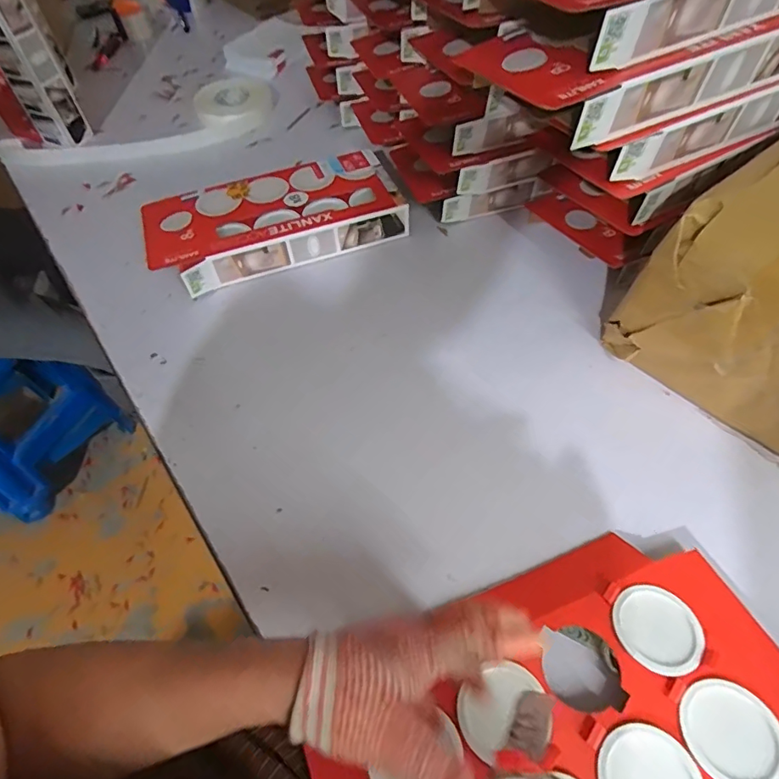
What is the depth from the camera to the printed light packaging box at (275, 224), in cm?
77.4
